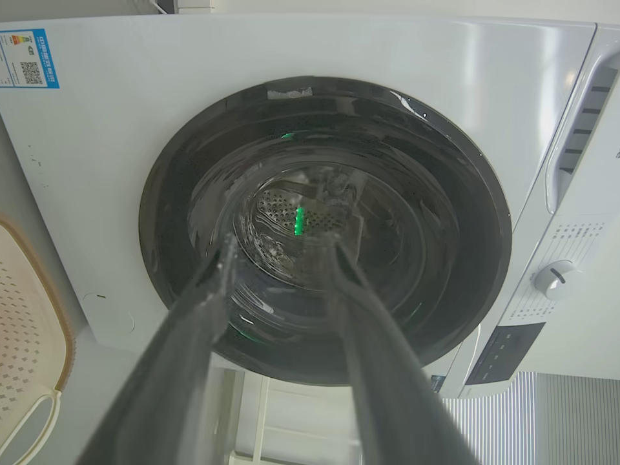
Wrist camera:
**In this picture, how far from the camera is the spot at pixel x=24, y=413?**
15.6 in

**the spot at pixel x=573, y=48 further from lens than the basket at x=22, y=309
(Y/N)**
N

**What's the as-the-crow-flies distance from the basket at x=22, y=309 to the spot at pixel x=606, y=28?**
30.2 in

**Which has more distance from the camera: the spot at pixel x=606, y=28 or the spot at pixel x=138, y=226?**
The spot at pixel x=138, y=226

**What's the depth of the spot at pixel x=340, y=45 in this frame?**
13.1 in

**Given the spot at pixel x=38, y=403 and the spot at pixel x=476, y=42, return the one closer to the camera.**
The spot at pixel x=476, y=42

**How far off is the spot at pixel x=476, y=42 from the spot at pixel x=38, y=403?**
27.5 in

**The spot at pixel x=24, y=413 to the spot at pixel x=340, y=45, how far?**
24.3 in

